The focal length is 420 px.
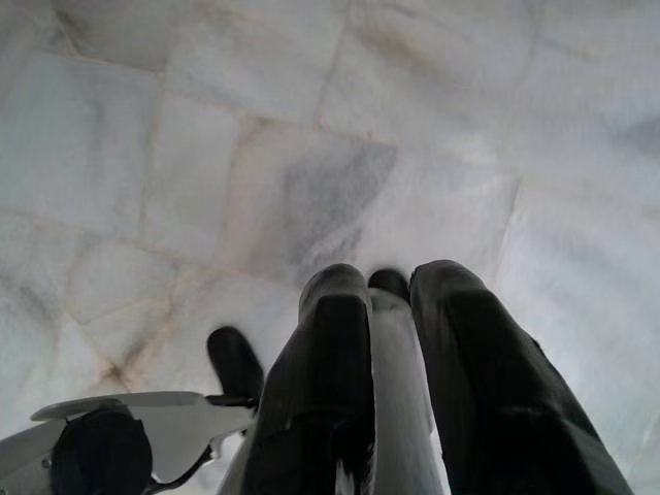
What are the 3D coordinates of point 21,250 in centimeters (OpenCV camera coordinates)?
(-55.7, 1.3, 75.5)

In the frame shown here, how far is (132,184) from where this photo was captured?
28.29 inches

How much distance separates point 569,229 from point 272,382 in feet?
2.12

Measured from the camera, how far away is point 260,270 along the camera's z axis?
26.53 inches

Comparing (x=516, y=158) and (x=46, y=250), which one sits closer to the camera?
(x=516, y=158)

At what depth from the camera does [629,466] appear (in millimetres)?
599

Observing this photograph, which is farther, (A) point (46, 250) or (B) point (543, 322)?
(A) point (46, 250)

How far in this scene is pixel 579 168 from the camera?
1.965 ft

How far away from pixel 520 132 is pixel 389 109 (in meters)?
0.20

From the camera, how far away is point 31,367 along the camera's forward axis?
0.75 metres

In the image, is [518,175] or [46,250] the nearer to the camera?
[518,175]

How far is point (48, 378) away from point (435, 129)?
788 mm

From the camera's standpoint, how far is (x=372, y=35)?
0.65 m

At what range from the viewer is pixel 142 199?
0.71 meters

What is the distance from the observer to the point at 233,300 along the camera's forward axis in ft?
2.24

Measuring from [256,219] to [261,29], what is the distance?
0.31 meters

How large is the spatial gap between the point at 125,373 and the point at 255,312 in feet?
0.85

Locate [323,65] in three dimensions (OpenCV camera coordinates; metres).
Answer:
(-0.007, -0.282, 0.660)

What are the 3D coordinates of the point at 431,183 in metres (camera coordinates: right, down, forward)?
(0.158, -0.091, 0.630)

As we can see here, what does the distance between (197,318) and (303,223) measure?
0.785ft

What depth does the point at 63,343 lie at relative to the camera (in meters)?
0.74
